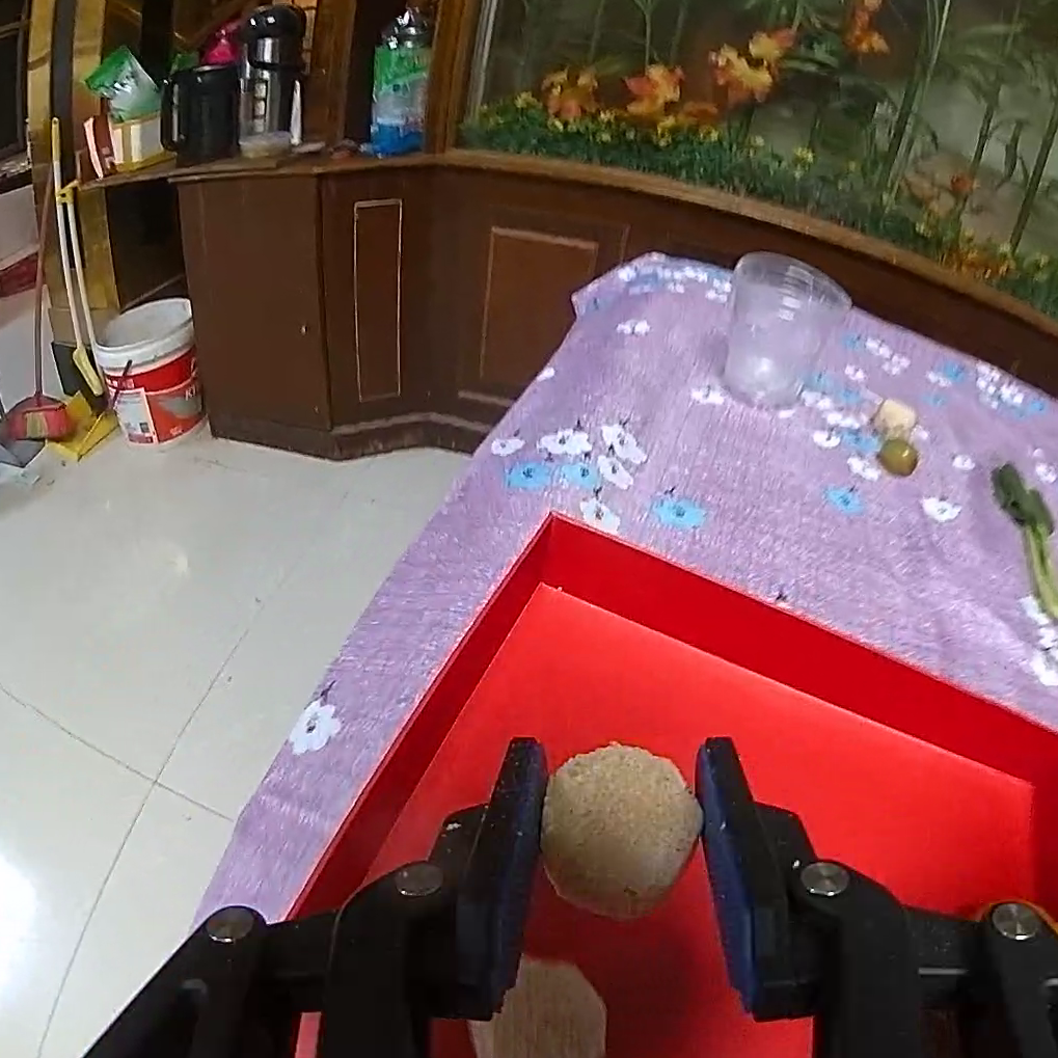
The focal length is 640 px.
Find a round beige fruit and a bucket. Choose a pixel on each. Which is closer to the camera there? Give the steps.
Round beige fruit: pixel (617, 846), depth ≈ 10.3 cm
Bucket: pixel (147, 369), depth ≈ 119.8 cm
Compare the depths: 10.3 < 119.8
Closer: round beige fruit
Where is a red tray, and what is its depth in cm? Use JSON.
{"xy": [791, 639], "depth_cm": 21.8}
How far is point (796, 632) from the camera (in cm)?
21.6
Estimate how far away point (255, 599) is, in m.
1.12
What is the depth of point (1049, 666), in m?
0.28
